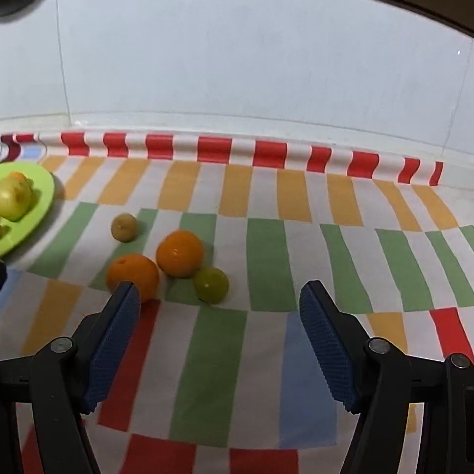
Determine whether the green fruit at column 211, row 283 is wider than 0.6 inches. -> Yes
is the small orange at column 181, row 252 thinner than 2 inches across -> Yes
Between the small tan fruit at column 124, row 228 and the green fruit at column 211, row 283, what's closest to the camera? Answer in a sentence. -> That would be the green fruit.
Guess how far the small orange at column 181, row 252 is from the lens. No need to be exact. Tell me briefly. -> Looks like 9 inches.
